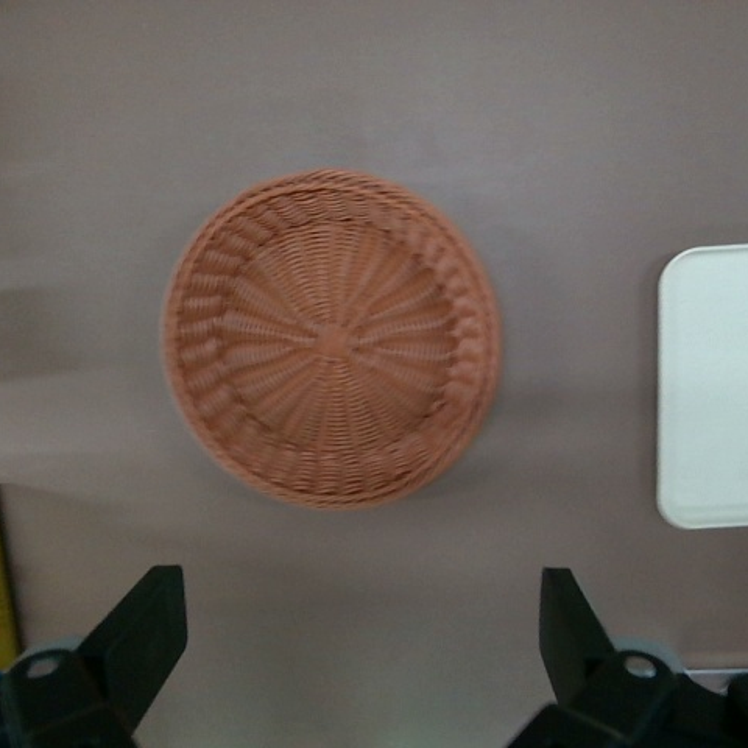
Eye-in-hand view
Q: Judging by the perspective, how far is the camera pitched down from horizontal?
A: about 78 deg
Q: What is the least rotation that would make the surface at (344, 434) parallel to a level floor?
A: about 5 deg
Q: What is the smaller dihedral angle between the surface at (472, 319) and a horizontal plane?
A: about 57 deg
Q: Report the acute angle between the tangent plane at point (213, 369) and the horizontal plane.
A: about 46 deg
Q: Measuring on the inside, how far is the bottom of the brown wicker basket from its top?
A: about 45 millimeters
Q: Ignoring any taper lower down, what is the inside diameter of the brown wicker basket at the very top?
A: about 275 millimeters
